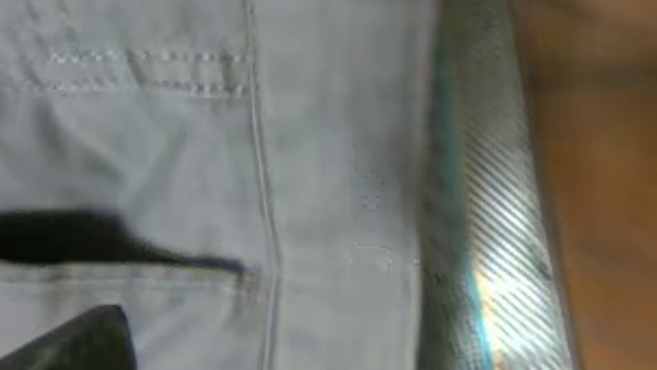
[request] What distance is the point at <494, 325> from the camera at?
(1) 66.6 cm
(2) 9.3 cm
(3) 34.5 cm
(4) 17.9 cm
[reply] (4)
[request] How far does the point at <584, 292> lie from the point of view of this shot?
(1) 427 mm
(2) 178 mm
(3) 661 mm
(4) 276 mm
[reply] (2)
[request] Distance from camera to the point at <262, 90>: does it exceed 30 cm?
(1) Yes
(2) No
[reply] (2)
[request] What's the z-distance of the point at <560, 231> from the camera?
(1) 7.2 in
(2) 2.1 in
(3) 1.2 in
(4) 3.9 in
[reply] (1)
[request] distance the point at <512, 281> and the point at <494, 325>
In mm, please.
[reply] 12 mm
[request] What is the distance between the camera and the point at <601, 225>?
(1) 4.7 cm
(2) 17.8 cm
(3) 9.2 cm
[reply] (2)
